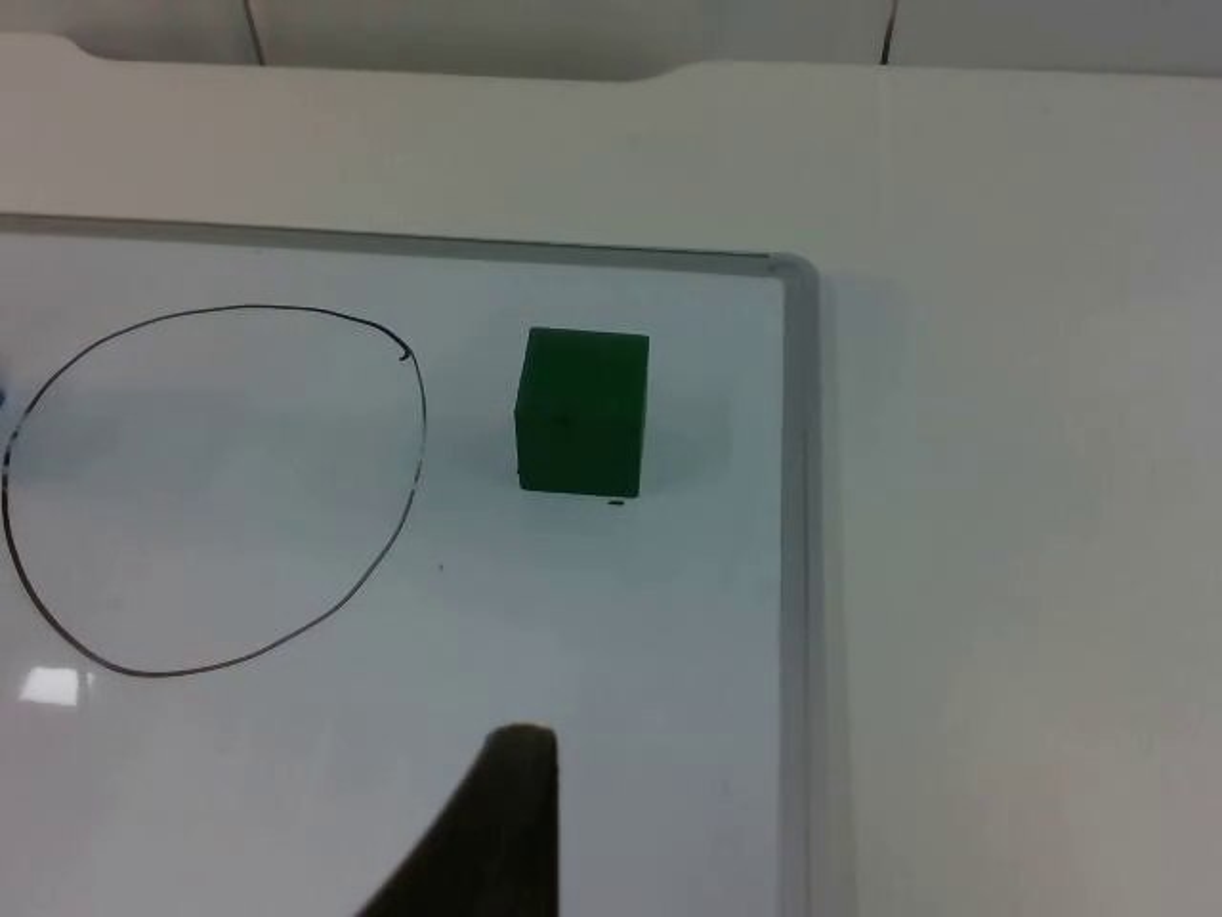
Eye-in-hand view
The actual distance between the drawn circle at pixel 193,449 and the dark green foam cube at pixel 579,415 is close to 17.9 cm.
To fit around the dark green foam cube, the fingers should spread 5.0 cm.
From where the picture was taken, the drawn circle is about 50.9 cm away.
The dark green foam cube sits 45.4 cm from the camera.
